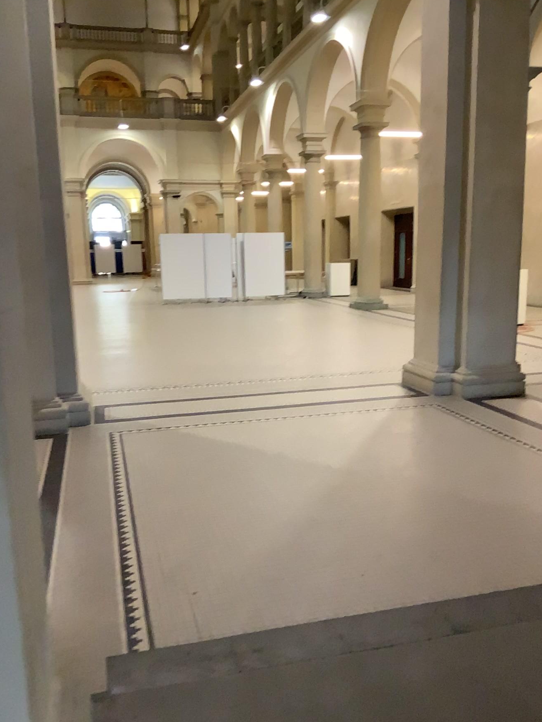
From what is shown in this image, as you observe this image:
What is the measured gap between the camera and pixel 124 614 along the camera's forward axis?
2.74 meters

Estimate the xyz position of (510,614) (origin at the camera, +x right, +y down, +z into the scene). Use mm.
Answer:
(984, 1043, 2708)

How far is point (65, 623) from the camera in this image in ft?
8.79

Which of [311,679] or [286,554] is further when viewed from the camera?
[286,554]

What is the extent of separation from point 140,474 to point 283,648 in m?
2.20

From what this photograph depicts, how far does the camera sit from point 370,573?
119 inches

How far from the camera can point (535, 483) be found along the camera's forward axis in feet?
13.7

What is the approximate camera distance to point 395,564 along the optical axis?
3.12m

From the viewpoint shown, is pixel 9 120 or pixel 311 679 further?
pixel 311 679

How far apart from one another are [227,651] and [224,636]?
10 centimetres

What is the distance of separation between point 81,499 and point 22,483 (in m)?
2.67

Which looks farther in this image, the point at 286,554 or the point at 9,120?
the point at 286,554

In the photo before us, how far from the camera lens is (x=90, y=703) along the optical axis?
2218 mm

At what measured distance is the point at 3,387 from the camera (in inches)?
50.5

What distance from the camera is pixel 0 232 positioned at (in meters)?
1.26

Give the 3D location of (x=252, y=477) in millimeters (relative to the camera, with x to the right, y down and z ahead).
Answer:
(-124, 769, 4337)

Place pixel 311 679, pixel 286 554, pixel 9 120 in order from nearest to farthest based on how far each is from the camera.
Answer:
pixel 9 120, pixel 311 679, pixel 286 554

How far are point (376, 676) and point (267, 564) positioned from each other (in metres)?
0.90

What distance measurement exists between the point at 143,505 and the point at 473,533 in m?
1.86

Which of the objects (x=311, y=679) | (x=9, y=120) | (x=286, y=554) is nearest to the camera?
(x=9, y=120)

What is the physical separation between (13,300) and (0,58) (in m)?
0.45

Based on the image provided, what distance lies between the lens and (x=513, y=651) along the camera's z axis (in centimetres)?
246

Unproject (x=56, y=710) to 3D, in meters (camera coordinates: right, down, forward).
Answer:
(-0.58, 0.94, 1.76)
